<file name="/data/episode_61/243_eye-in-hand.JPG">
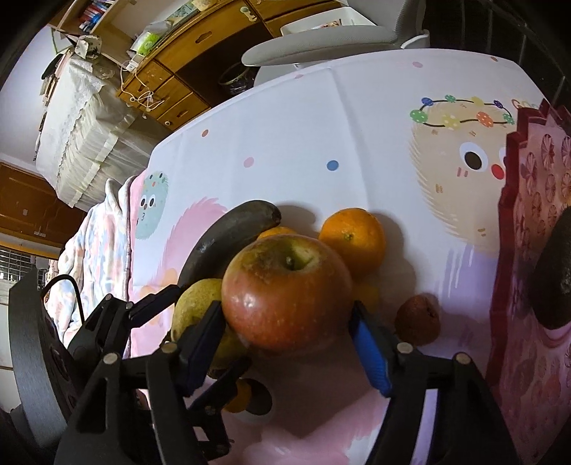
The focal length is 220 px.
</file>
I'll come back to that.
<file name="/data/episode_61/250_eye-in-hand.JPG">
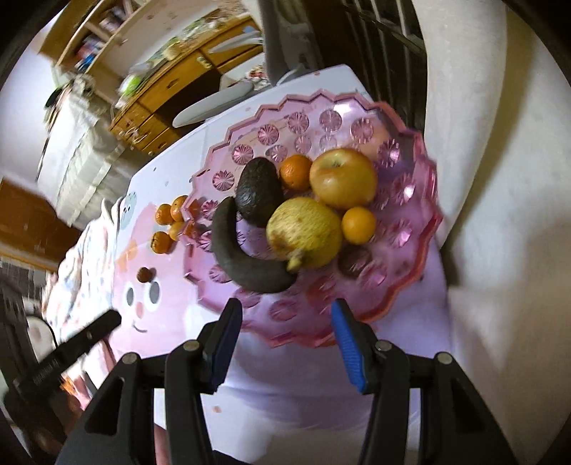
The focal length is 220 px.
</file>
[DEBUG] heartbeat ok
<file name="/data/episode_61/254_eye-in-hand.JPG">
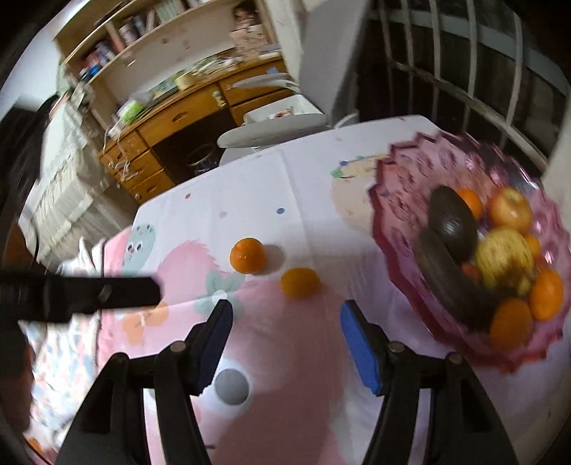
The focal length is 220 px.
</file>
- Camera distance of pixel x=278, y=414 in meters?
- 0.162 m
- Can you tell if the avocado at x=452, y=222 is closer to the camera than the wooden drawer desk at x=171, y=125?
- yes
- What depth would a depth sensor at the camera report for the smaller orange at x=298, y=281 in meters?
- 0.203 m
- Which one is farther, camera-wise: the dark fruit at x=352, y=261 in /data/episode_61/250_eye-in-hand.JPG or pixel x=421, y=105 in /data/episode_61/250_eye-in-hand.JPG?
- pixel x=421, y=105 in /data/episode_61/250_eye-in-hand.JPG
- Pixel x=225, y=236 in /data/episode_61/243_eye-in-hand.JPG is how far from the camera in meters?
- 0.175 m
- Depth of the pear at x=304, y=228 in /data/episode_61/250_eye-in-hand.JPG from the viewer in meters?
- 0.180 m
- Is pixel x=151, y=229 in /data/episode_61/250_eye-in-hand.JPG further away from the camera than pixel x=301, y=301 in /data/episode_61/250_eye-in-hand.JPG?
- yes
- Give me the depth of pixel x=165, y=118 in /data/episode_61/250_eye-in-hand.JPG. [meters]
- 1.071 m
